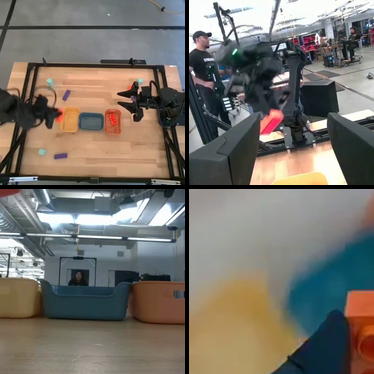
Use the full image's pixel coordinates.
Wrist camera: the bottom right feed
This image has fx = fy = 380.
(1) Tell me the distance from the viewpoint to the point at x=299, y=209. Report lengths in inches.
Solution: The range from the camera to the point at x=299, y=209 is 18.6 inches.
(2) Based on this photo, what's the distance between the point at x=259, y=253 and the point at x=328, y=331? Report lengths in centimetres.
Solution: Straight-line distance, the point at x=259, y=253 to the point at x=328, y=331: 34.8 centimetres.
